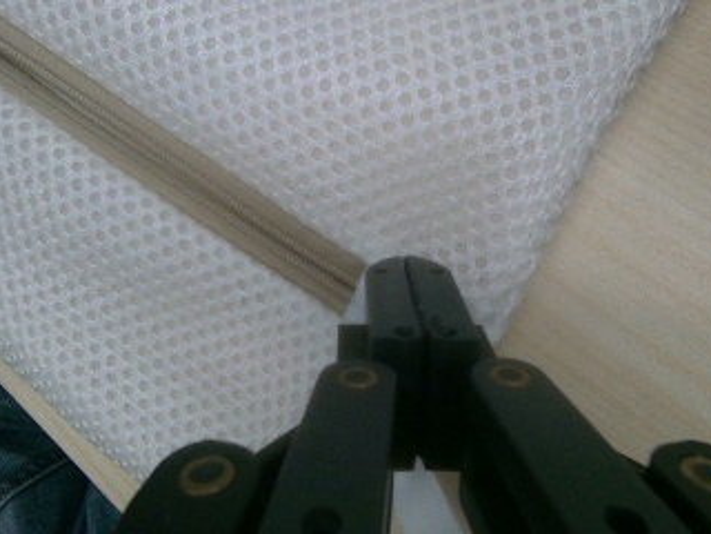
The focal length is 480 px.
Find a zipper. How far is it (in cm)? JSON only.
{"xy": [187, 179], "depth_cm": 11.1}
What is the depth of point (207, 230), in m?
0.105
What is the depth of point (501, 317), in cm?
10.4
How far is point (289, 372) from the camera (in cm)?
10.2
